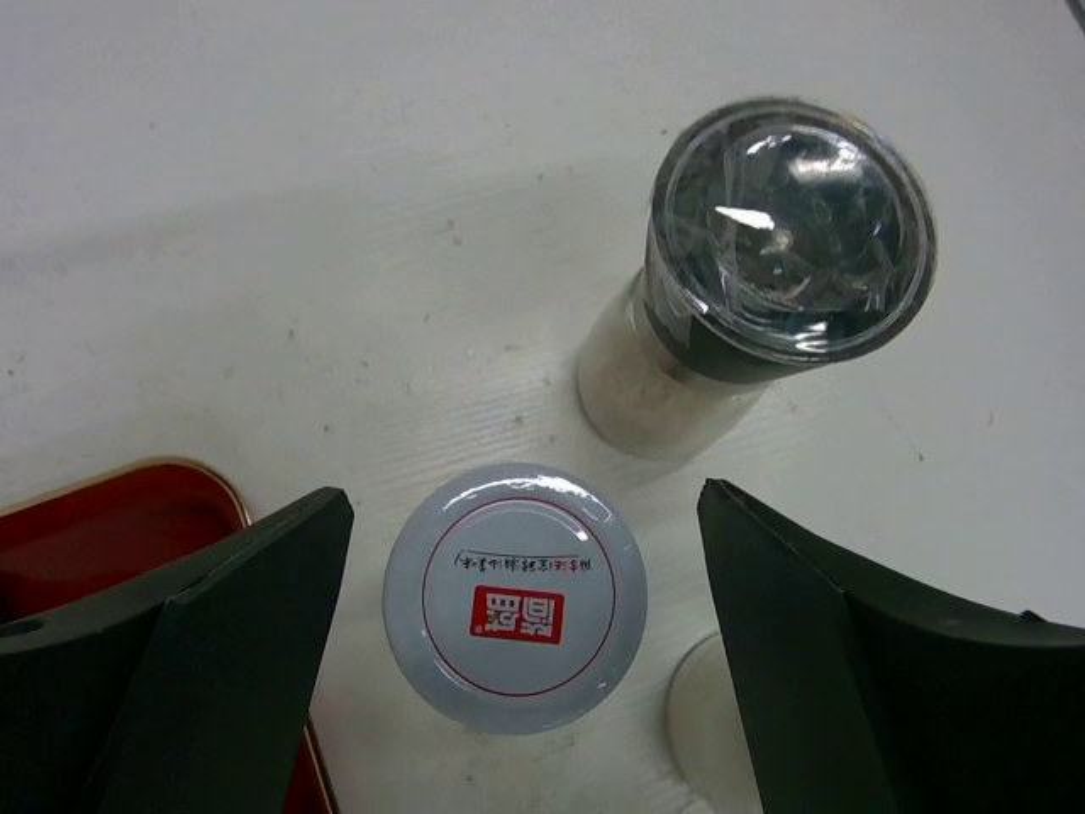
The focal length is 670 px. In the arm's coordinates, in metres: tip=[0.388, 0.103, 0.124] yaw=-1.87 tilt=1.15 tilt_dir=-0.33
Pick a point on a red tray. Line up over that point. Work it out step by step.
Red tray: pixel (77, 541)
Spot straight below the gripper: (522, 505)
Error right in the picture ≈ -0.156 m
Error up in the picture ≈ -0.001 m
Picture right, in the arm's axes = (cos(yaw), sin(yaw)) = (cos(-1.87), sin(-1.87)) = (-0.295, -0.956)
Picture up, in the arm's axes = (-sin(yaw), cos(yaw)) = (0.956, -0.295)
Move = error right × picture right + error up × picture up = -0.156 × (-0.295, -0.956) + (-0.001) × (0.956, -0.295) = (0.045, 0.149) m
Target = tip + move = (0.388, 0.103) + (0.045, 0.149) = (0.433, 0.252) m
Length of the move = √(0.045² + 0.149²) = 0.156 m
Lined up already (within 0.02 m)? 0.156 ≥ 0.02, so no
